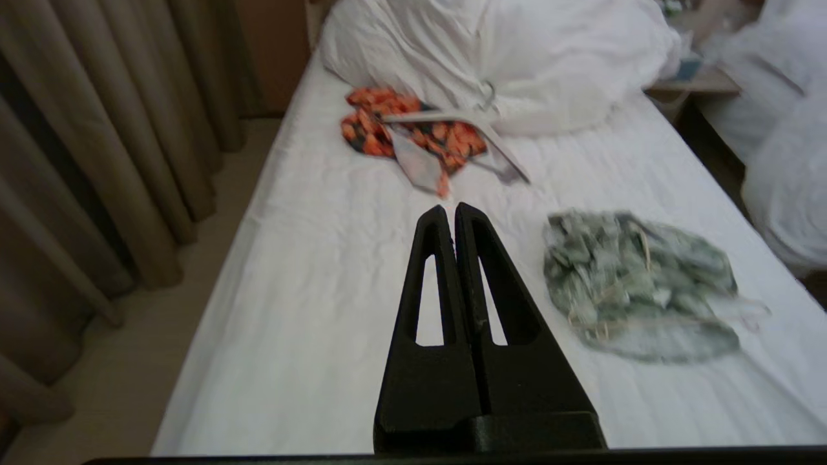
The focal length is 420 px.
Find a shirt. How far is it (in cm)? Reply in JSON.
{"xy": [636, 287], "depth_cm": 75.9}
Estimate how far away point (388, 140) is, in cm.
110.2
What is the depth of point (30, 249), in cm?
93.1
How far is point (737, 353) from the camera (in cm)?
70.4
